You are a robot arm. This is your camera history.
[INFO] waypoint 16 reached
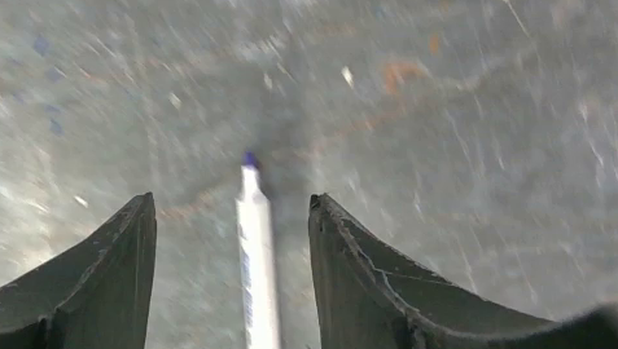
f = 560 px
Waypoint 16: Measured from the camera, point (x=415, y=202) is 244 mm away.
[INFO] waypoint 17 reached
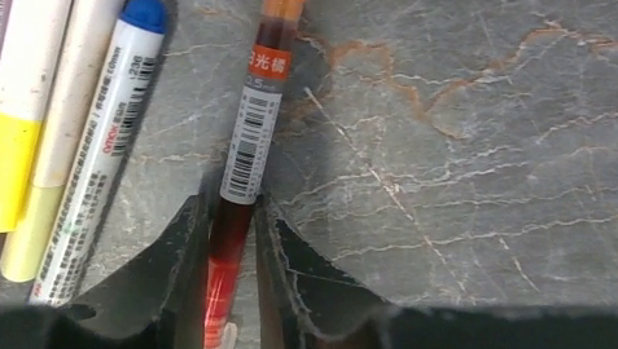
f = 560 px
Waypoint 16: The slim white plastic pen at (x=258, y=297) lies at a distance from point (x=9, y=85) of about 135 mm.
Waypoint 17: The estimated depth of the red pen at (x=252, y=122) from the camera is 139 mm.
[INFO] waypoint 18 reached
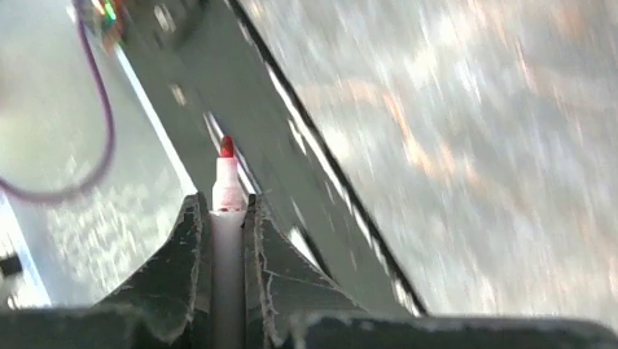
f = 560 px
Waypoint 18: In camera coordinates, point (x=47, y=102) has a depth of 529 mm.
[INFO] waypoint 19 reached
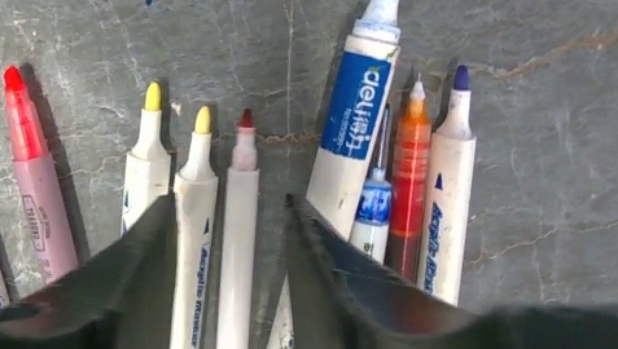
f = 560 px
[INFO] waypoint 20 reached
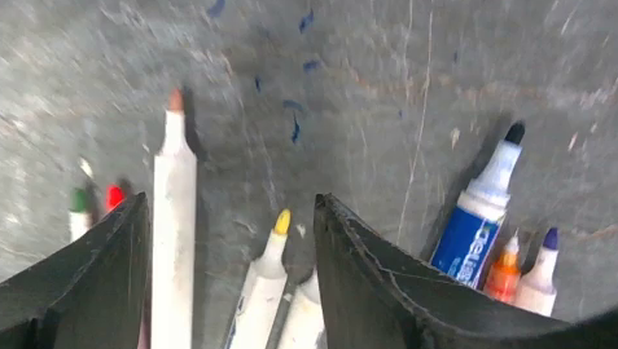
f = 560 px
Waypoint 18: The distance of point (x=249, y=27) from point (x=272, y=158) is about 82 mm.
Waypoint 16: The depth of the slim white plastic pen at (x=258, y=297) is 231 mm.
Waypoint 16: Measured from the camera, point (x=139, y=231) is 118 mm away.
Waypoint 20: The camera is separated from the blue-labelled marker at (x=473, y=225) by 181 mm.
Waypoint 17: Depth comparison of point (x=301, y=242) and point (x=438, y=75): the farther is point (x=438, y=75).
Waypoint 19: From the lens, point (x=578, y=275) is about 192 mm away.
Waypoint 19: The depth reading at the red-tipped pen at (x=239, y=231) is 165 mm.
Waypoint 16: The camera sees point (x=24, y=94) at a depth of 219 mm.
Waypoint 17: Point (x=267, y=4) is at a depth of 128 mm.
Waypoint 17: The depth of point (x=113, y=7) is 128 mm.
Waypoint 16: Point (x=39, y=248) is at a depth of 227 mm.
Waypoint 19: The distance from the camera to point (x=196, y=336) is 171 mm.
